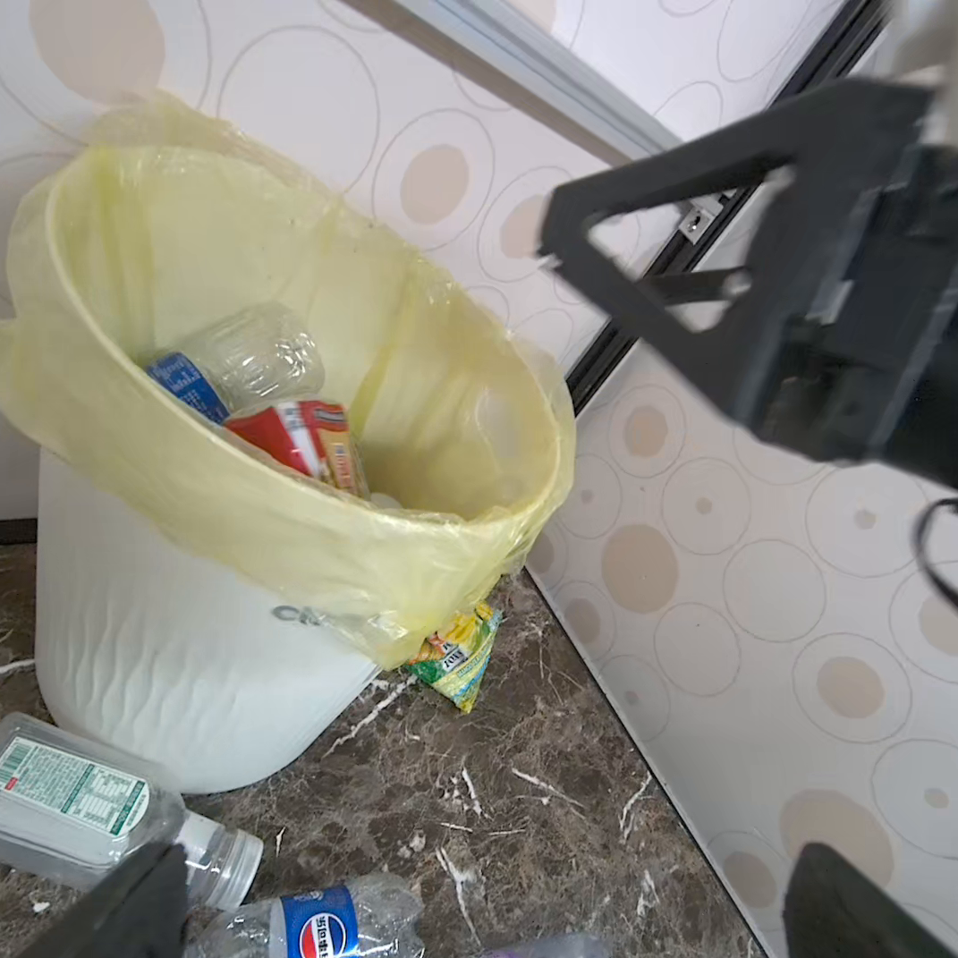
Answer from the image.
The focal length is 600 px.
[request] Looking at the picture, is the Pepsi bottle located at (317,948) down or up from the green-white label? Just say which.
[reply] down
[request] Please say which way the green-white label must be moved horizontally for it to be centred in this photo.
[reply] right
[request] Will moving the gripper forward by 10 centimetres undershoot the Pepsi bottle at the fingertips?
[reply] yes
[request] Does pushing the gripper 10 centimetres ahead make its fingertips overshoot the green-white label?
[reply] no
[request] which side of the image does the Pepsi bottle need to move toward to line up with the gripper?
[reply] right
